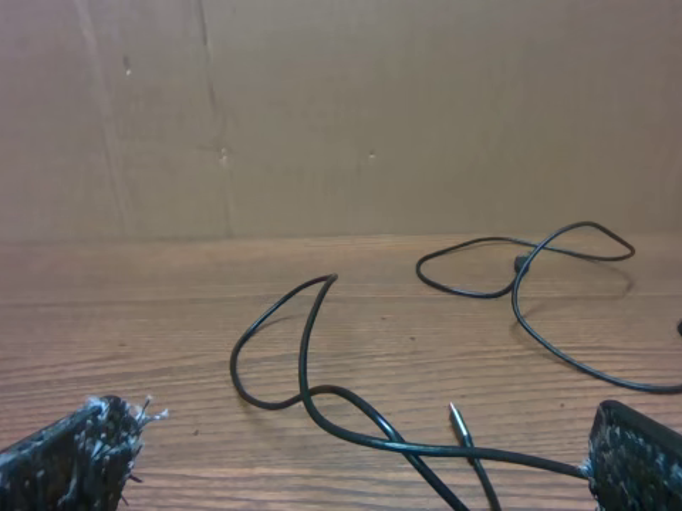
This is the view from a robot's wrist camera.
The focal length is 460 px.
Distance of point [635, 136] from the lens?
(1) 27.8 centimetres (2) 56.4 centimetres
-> (2) 56.4 centimetres
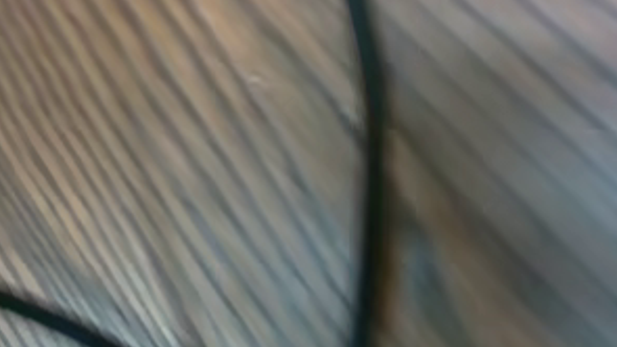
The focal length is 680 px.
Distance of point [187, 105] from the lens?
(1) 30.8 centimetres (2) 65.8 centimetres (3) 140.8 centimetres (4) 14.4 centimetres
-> (4) 14.4 centimetres
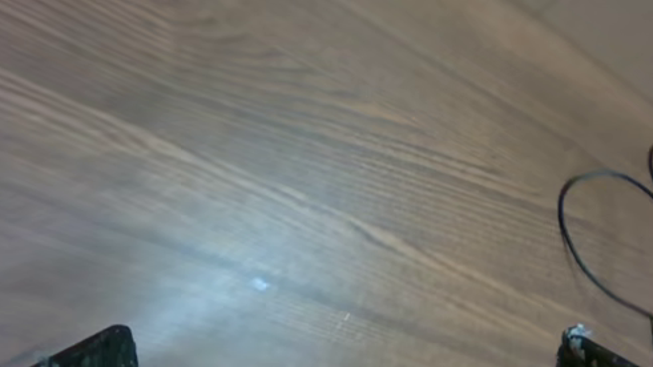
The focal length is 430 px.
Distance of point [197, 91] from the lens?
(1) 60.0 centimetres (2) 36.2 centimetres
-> (2) 36.2 centimetres
